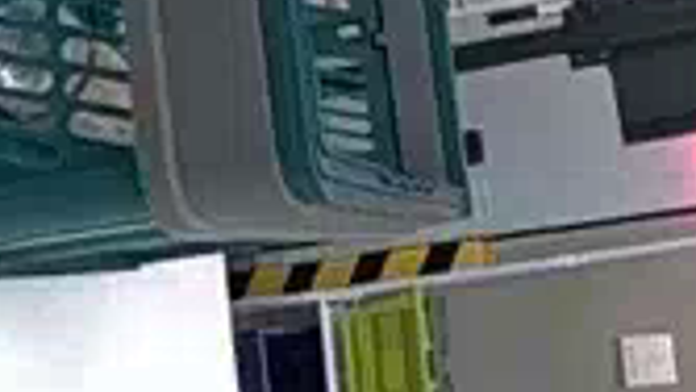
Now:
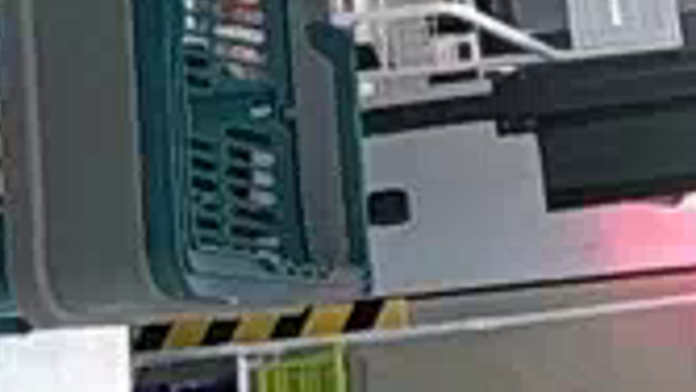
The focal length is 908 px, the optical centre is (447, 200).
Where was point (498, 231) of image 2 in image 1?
[574, 168]
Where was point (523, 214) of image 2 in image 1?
[599, 150]
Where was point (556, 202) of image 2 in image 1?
[634, 135]
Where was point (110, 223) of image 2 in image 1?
[240, 129]
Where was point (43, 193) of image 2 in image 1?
[172, 103]
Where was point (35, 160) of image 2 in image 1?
[162, 70]
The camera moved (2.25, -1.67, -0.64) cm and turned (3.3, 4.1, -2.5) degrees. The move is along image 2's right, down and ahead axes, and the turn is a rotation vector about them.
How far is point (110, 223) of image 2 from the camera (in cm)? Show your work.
Same point in image 1: (240, 129)
Lens distortion: small
With the camera's turn undone = (240, 129) rotated by (-3.3, -4.1, 2.5) degrees = (173, 170)
Shift in x = 173 - 110 = 63 px
Pixels from centre = 173 - 447 = -274 px
Depth = (focal length · move right - pixels from centre · move ahead) / shift = (908 · 2.25 - (-274) · (-0.64)) / 63 = (2043 - 175.36) / 63 = 1867.64 / 63 = 29.6 cm
